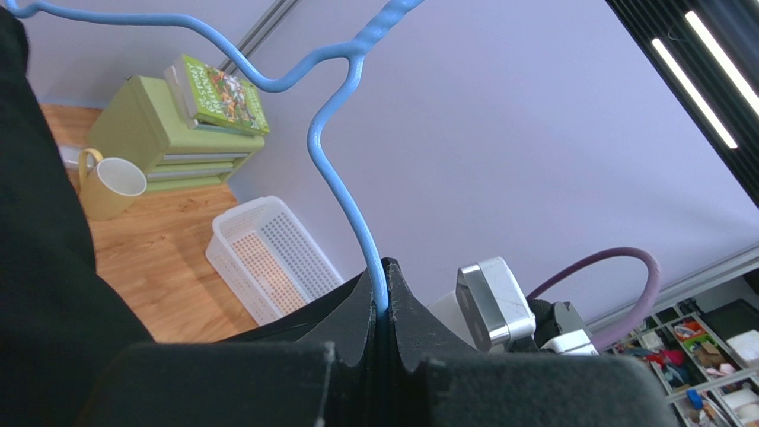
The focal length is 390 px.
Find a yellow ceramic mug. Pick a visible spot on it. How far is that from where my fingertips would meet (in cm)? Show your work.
Where the fingertips would meet: pixel (383, 266), depth: about 14.9 cm
Yellow ceramic mug: pixel (111, 182), depth: about 68.1 cm
Forward = object depth - fingertip depth = 68.1 - 14.9 = 53.2 cm
Right of the fingertips: about -48.8 cm
Down from the fingertips: about -8.0 cm
Straight-line distance = sqrt(forward^2 + right^2 + down^2) = sqrt(53.2^2 + (-48.8)^2 + (-8.0)^2) = 72.6 cm
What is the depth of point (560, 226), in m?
0.819
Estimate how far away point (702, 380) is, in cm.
397.8
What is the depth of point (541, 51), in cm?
77.2
